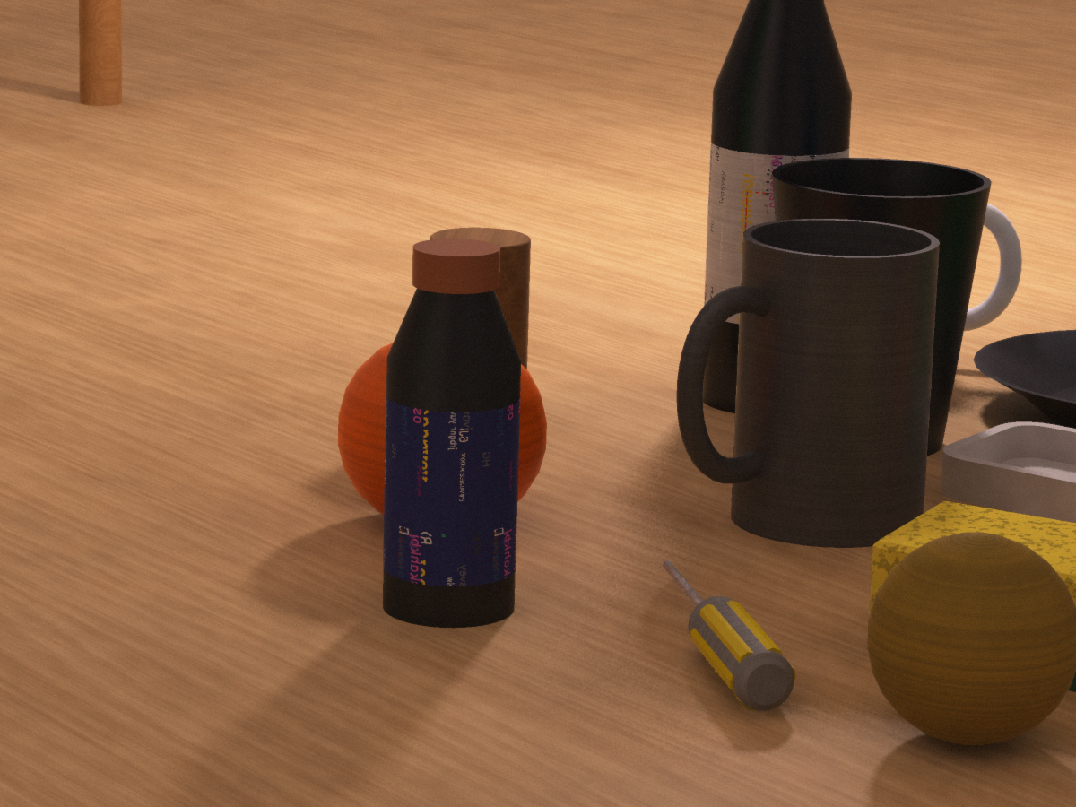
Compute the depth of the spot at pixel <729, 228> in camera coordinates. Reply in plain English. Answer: Relative to the camera, the spot at pixel <729, 228> sits at a depth of 142.8 cm.
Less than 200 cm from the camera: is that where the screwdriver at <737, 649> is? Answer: yes
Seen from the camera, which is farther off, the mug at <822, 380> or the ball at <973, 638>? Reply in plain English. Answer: As for the mug at <822, 380> and the ball at <973, 638>, the farther away is the mug.
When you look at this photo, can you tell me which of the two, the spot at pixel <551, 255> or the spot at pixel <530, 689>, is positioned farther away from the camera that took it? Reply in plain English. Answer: Checking the spot at pixel <551, 255> against the spot at pixel <530, 689>, the farther from the camera turns out to be the spot at pixel <551, 255>.
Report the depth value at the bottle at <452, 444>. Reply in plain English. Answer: In camera coordinates, the bottle at <452, 444> has a depth of 112.8 cm.
